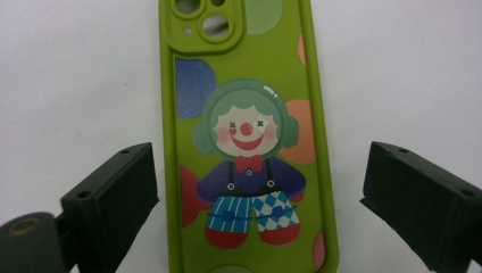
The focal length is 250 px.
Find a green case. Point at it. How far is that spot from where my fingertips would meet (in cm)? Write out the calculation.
Where the fingertips would meet: pixel (261, 153), depth: about 11.4 cm
Green case: pixel (251, 224), depth: about 11.2 cm
Ahead = object depth - fingertip depth = 11.2 - 11.4 = -0.2 cm
Right of the fingertips: about -0.5 cm
Down from the fingertips: about 3.2 cm
Distance = sqrt(ahead^2 + right^2 + down^2) = sqrt((-0.2)^2 + (-0.5)^2 + 3.2^2) = 3.2 cm
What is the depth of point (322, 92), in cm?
13.3
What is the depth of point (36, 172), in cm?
12.2
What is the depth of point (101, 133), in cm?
12.6
